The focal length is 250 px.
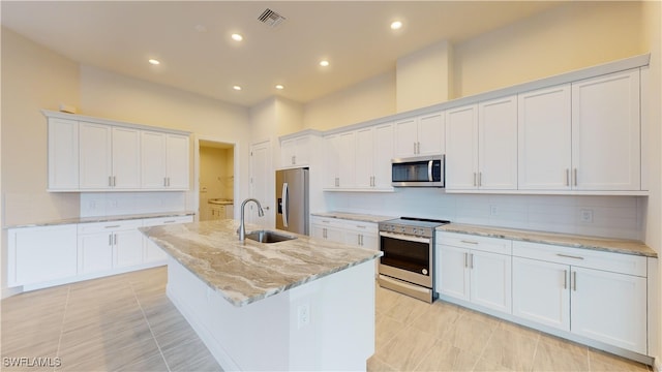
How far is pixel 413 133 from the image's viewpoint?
3357 millimetres

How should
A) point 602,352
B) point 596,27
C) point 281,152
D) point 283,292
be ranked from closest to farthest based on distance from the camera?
point 283,292
point 602,352
point 596,27
point 281,152

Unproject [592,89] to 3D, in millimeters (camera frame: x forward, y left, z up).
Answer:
(2182, -2271, 841)

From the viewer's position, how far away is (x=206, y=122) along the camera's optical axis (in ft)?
16.9

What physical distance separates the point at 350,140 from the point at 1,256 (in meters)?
4.65

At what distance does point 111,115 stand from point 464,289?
570 cm

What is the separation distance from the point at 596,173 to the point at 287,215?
404 centimetres

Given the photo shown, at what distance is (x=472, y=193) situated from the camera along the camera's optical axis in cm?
300

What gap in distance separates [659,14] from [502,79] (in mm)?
1295

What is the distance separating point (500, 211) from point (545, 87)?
135 centimetres

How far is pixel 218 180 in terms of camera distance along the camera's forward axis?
7863 millimetres

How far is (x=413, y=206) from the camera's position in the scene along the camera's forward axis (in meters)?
3.69

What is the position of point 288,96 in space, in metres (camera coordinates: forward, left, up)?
(5.16, 0.88, 1.84)

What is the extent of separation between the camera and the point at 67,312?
2.65 metres

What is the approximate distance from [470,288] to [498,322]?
359 millimetres

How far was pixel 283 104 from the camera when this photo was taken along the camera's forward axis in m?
5.21

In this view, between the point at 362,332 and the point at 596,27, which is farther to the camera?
the point at 596,27

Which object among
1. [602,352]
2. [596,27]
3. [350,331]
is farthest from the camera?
[596,27]

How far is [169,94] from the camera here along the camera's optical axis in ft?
15.3

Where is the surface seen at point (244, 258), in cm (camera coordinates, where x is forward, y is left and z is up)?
(158, 54, -46)

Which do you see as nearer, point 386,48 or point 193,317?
point 193,317

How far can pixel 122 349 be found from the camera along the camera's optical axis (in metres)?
2.07

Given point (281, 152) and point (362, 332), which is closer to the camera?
point (362, 332)
